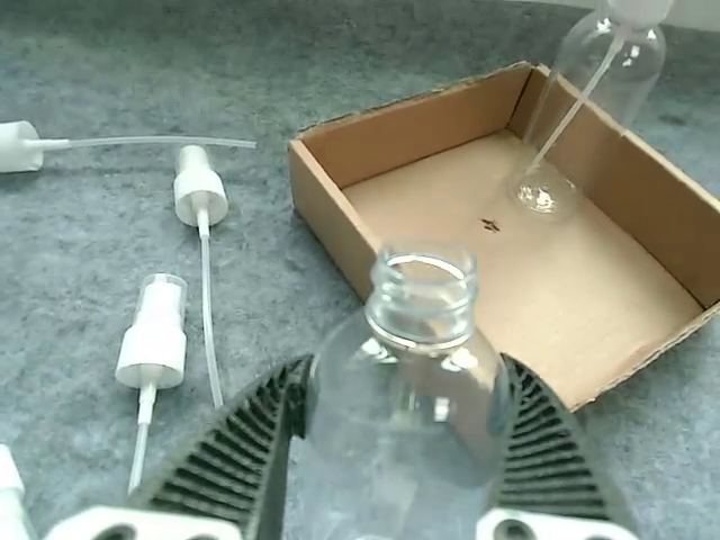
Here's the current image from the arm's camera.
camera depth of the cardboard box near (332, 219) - 219mm
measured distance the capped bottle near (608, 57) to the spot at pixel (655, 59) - 19mm
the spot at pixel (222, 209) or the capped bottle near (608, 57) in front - the capped bottle near (608, 57)
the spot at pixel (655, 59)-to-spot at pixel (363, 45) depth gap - 149mm
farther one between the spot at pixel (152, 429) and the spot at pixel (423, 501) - the spot at pixel (152, 429)
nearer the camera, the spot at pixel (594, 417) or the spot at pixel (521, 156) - the spot at pixel (594, 417)
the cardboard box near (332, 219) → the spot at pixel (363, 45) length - 194mm
